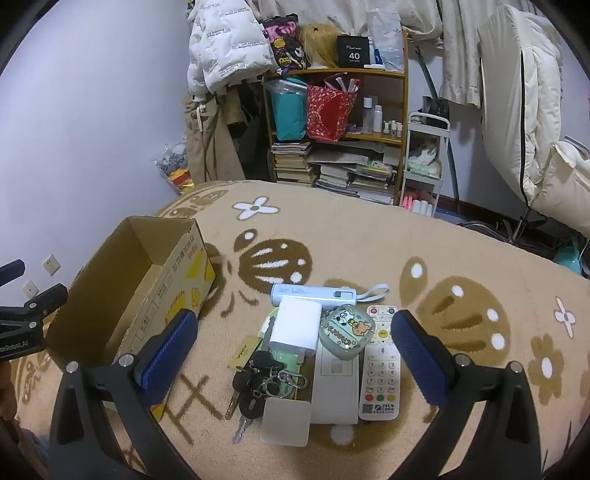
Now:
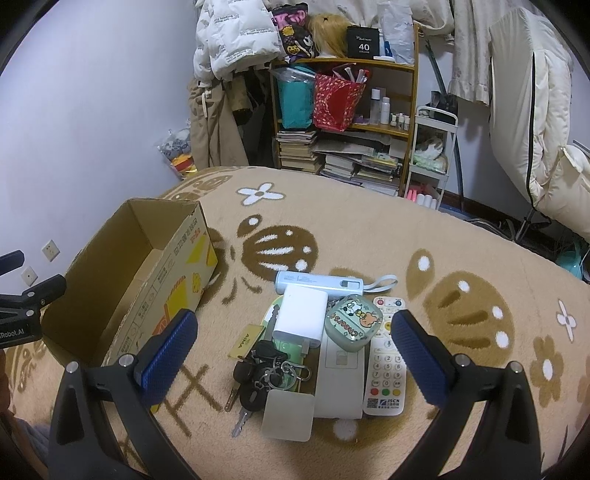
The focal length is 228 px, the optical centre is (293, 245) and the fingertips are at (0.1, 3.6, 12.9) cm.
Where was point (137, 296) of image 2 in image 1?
[139, 311]
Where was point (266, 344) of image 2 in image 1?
[263, 354]
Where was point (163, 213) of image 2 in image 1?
[161, 230]
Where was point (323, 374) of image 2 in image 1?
[319, 382]
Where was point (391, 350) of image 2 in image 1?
[384, 357]
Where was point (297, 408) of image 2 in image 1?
[294, 415]
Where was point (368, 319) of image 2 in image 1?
[360, 328]
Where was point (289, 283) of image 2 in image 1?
[284, 295]
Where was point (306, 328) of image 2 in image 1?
[301, 338]
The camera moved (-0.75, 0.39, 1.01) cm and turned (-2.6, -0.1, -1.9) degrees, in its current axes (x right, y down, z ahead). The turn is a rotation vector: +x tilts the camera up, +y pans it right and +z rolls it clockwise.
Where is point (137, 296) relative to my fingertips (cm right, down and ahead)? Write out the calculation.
In image 1: (139, 311)
Lens distortion: too large to triangulate
Depth ≈ 16.2 cm
Right of the camera ≈ -13.7 cm
Down from the camera ≈ 4.5 cm
From the fingertips = (right, down, depth) - fingertips = (-13.7, 4.5, 16.2) - (0.1, 3.6, 12.9) = (-13.8, 0.9, 3.3) cm
Would the fingertips close on that exact spot? no
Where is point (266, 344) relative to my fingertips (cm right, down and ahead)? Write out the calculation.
In image 1: (263, 354)
Lens distortion: small
Without the rotation = (263, 354) rotated by (2.6, 0.1, 1.9) degrees = (261, 341)
Disparity in x = 261 - 266 = -5 px, too small to triangulate
Depth ≈ 22.4 cm
Right of the camera ≈ -2.9 cm
Down from the camera ≈ 10.4 cm
From the fingertips = (right, down, depth) - fingertips = (-2.9, 10.4, 22.4) - (0.1, 3.6, 12.9) = (-3.0, 6.8, 9.5) cm
Would the fingertips close on that exact spot? no
